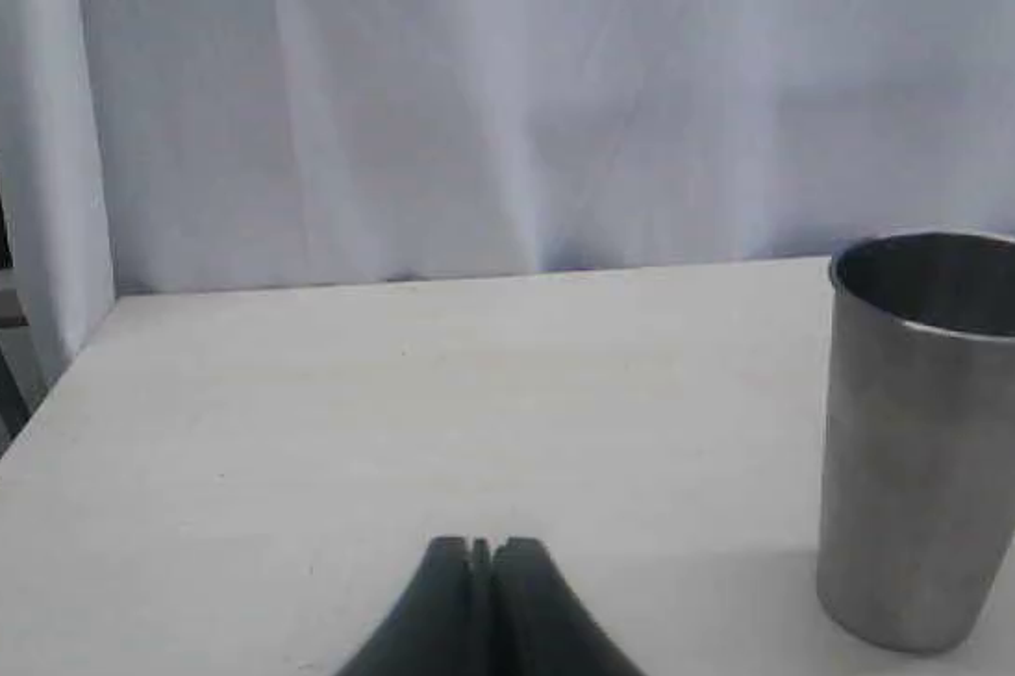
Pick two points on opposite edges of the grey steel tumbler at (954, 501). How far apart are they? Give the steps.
Physical size ≈ 15.9 cm
Opposite edges: (948, 648), (966, 234)
Size in pixels = √((966 − 948)² + (648 − 234)²) = 414 px
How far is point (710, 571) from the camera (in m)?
0.404
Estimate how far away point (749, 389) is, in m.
0.533
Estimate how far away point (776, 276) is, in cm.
66.5
